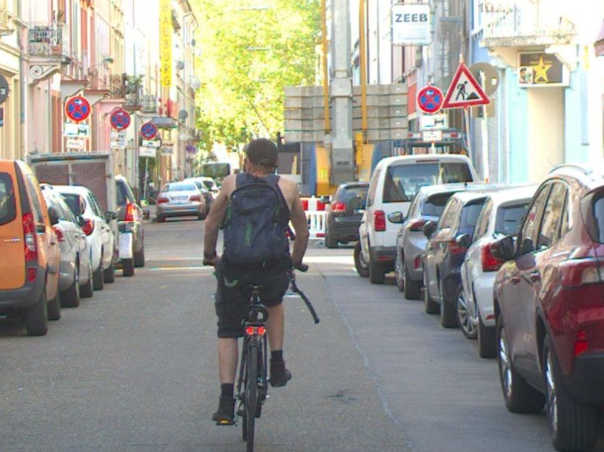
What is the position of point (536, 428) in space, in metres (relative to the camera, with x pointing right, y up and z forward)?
(1.47, -1.26, 16.99)

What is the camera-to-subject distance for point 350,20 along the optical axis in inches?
2716

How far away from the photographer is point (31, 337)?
2633 centimetres

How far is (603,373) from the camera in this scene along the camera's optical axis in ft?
49.0

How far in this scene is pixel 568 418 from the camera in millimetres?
15233

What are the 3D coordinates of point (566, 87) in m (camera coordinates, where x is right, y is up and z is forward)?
(5.90, 3.07, 60.29)

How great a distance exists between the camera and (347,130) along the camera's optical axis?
6980 centimetres

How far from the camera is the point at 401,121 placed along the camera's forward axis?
6969 centimetres

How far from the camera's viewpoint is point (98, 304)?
106 feet

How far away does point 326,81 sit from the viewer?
229 feet

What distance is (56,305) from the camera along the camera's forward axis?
87.8 feet
